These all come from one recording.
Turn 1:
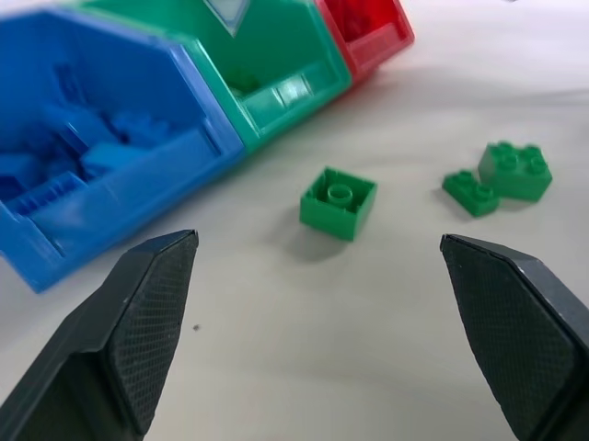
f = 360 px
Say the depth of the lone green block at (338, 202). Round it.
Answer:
About 7 in.
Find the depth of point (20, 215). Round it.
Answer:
About 6 in.
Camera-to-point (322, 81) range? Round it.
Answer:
About 10 in.
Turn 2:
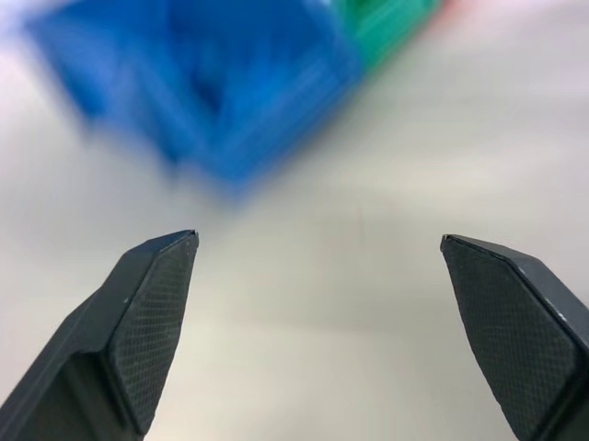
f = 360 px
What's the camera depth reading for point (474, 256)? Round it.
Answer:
About 3 in.
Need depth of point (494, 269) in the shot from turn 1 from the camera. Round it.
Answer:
About 3 in.
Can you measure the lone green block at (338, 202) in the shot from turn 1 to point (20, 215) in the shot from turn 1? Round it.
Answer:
About 5 in.
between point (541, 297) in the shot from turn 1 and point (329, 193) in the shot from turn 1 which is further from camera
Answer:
Point (329, 193) in the shot from turn 1.
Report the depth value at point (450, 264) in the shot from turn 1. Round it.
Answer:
About 4 in.
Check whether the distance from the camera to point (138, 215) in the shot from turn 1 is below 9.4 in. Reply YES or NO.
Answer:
YES.
